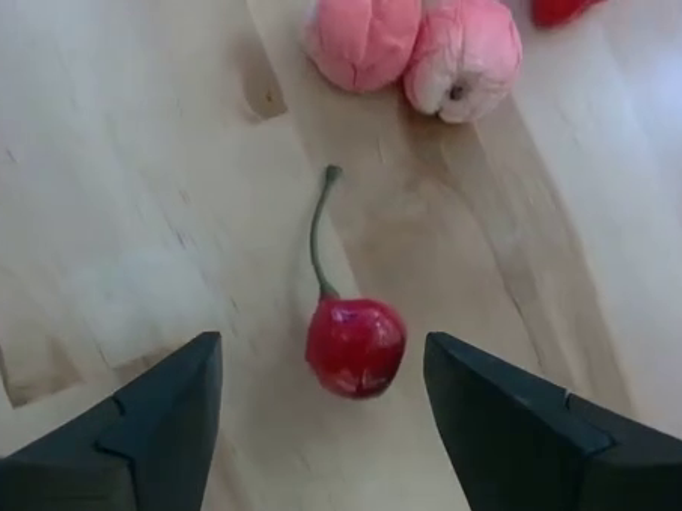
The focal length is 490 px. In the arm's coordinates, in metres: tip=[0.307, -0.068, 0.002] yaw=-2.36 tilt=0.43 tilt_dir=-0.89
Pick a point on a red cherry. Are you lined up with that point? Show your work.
Red cherry: pixel (356, 347)
Where the gripper would land: (339, 354)
Offset right in the picture ≈ 0.002 m
Offset up in the picture ≈ 0.002 m
Picture right, in the arm's axes = (cos(yaw), sin(yaw)) = (cos(-2.36), sin(-2.36)) = (-0.710, -0.704)
Picture up, in the arm's axes = (-sin(yaw), cos(yaw)) = (0.704, -0.710)
Move = offset right * picture right + offset up * picture up = 0.002 * (-0.710, -0.704) + 0.002 * (0.704, -0.710) = (0.000, -0.003) m
Goal = tip + move = (0.307, -0.068) + (0.000, -0.003) = (0.307, -0.071) m
Length of the move = sqrt(0.000^2 + (-0.003)^2) = 0.003 m
Lined up (within 0.02 m)? 0.003 < 0.02, so yes
